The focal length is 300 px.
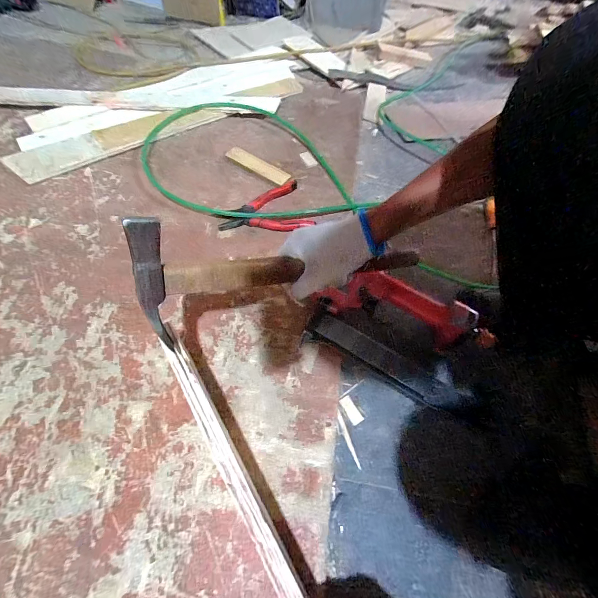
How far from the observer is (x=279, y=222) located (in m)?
0.56

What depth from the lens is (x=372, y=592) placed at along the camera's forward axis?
340 millimetres

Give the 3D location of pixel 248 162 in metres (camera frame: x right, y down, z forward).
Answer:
(-0.110, -0.299, 0.646)

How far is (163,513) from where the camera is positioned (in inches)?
13.69

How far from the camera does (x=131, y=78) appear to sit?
2.627ft

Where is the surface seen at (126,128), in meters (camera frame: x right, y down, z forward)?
(-0.396, -0.391, 0.678)

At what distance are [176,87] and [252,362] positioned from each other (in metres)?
0.77

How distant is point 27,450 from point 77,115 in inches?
28.51

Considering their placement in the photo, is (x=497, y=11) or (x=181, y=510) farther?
(x=497, y=11)

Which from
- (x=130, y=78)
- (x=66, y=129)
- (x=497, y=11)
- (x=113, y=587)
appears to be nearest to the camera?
(x=113, y=587)

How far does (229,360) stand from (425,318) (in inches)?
12.27

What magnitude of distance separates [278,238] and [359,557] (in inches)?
18.96

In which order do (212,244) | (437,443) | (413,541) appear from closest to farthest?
(413,541) → (437,443) → (212,244)

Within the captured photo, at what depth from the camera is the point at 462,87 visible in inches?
36.18

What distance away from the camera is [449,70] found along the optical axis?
3.132 feet

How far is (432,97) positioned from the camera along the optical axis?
34.94 inches

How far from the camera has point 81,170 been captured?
2.021ft

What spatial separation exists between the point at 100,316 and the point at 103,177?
1.079 ft

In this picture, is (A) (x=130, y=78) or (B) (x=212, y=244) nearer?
(B) (x=212, y=244)

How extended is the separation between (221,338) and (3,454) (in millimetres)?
291

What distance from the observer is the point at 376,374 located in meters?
0.44

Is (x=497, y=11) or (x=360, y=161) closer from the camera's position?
(x=360, y=161)

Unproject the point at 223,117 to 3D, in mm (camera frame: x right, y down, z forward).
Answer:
(-186, -445, 727)
